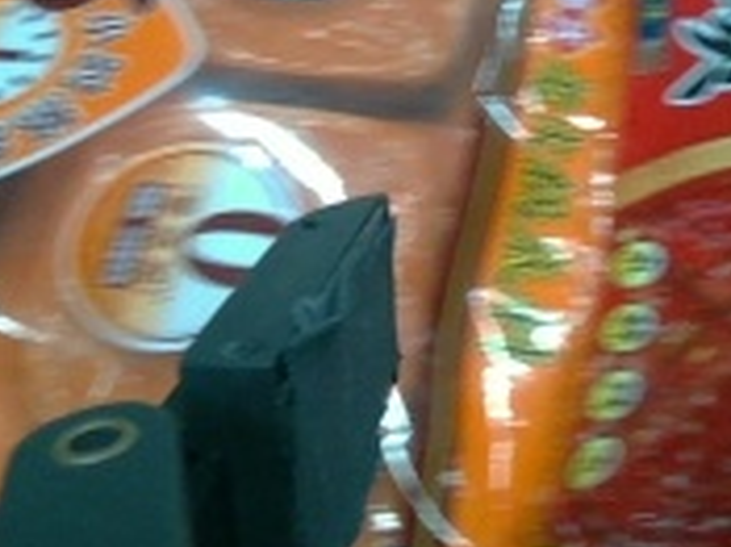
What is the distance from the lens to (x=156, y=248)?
0.15m

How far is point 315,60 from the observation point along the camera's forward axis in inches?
6.44

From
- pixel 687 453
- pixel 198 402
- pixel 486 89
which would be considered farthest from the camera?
pixel 486 89

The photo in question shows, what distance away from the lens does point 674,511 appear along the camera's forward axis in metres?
0.12

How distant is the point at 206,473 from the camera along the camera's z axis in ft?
0.25

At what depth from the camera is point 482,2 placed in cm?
16.6

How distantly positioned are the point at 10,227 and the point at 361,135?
56 millimetres

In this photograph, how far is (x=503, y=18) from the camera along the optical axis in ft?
0.54

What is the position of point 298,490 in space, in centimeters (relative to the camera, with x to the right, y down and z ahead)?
(-0.5, 1.7, 7.7)

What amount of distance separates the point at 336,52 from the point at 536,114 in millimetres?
37

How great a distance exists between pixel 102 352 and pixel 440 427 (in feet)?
0.17

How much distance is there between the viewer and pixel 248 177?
0.15m

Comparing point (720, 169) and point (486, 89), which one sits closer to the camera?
point (720, 169)

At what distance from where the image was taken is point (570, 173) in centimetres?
14.9

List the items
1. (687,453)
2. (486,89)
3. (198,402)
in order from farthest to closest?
1. (486,89)
2. (687,453)
3. (198,402)

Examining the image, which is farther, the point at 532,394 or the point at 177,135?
the point at 177,135

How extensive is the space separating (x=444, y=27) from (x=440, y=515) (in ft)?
0.28

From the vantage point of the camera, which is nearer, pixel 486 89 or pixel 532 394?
pixel 532 394

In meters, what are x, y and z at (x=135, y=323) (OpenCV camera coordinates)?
(-0.033, 0.007, 0.146)

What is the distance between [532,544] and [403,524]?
0.063 feet

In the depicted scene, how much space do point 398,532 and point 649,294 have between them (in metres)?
0.05

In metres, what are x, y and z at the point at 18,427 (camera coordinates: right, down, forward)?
(-0.047, 0.021, 0.144)

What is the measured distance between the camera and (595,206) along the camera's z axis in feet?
0.48
